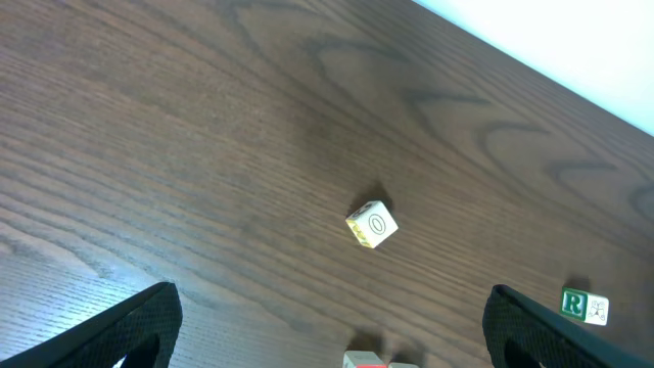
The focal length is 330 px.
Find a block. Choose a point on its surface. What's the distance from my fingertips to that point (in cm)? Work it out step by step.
Where the fingertips would meet: at (326, 301), depth ≈ 9.5 cm
Block: at (371, 223), depth ≈ 29.0 cm
Ahead = object depth − fingertip depth = 29.0 − 9.5 = 19.5 cm
Right of the fingertips ≈ 3.7 cm
Down from the fingertips ≈ 0.0 cm
Straight-line distance = √(ahead² + right² + down²) = √(19.5² + 3.7² + 0.0²) = 19.8 cm
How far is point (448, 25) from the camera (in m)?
0.362
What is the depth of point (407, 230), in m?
0.331
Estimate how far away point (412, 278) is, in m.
0.329
